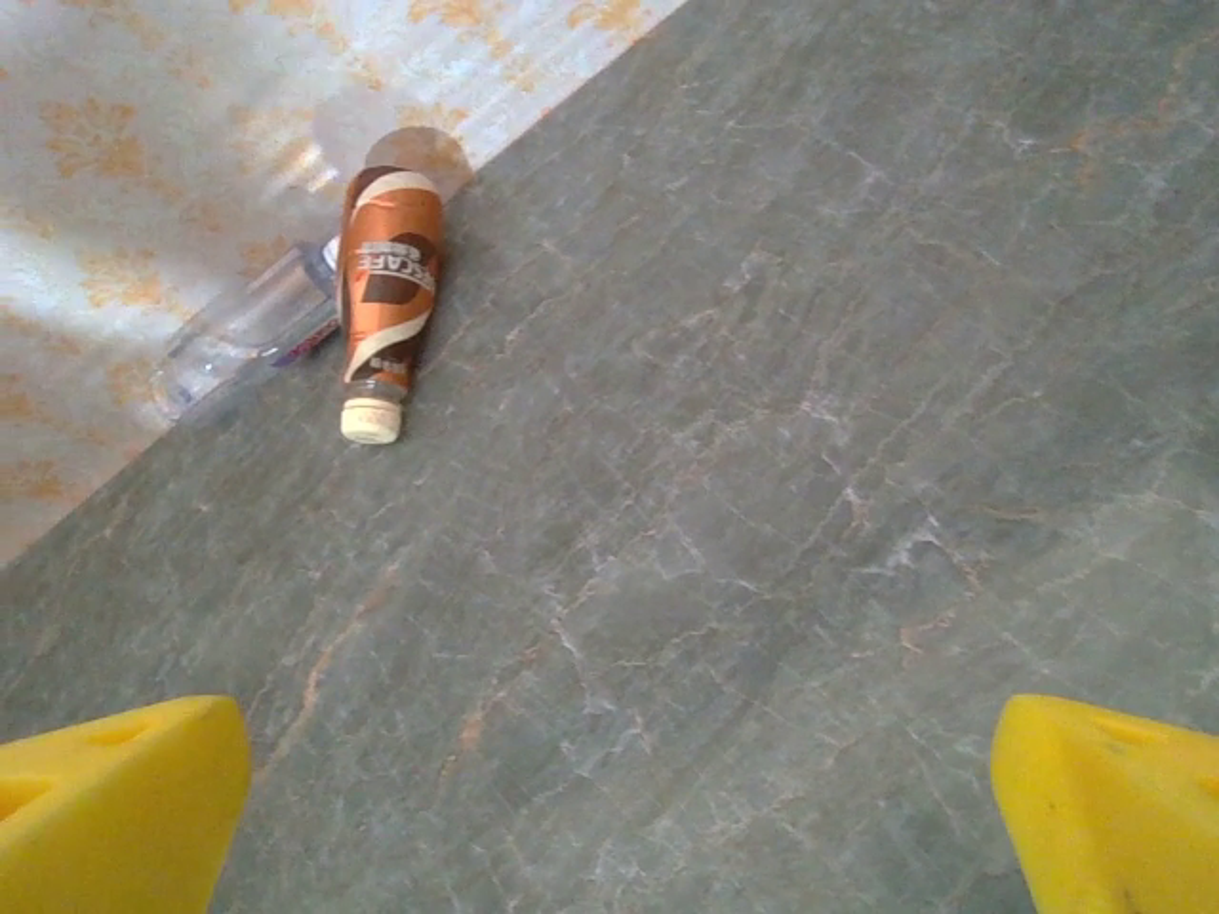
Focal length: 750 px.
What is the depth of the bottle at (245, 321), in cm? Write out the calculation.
Physical span ≈ 5.8 cm
Opposite edges: (227, 294), (276, 369)
Span in pixels = √((276 − 227)² + (369 − 294)²) = 90 px
Distance from the camera = focal length × physical span / span in pixels = 750 × 5.8 / 90 = 48.3 cm
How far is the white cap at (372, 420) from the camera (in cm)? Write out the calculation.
Physical span ≈ 3.2 cm
Opposite edges: (341, 420), (400, 420)
Span in pixels = 400 − 341 = 59 px
Distance from the camera = focal length × physical span / span in pixels = 750 × 3.2 / 59 = 40.7 cm
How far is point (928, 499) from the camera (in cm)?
27.5
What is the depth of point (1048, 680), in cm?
23.5
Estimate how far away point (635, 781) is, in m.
0.288
